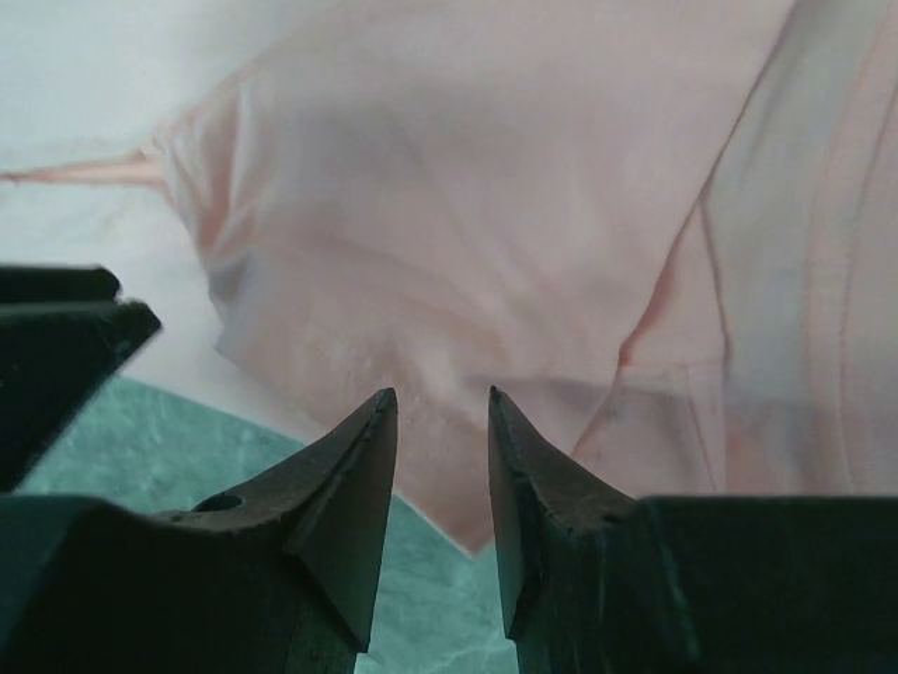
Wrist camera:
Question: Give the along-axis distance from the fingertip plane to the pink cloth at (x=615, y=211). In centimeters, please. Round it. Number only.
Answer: 4

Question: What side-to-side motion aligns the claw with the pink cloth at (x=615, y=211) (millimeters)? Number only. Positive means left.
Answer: -49

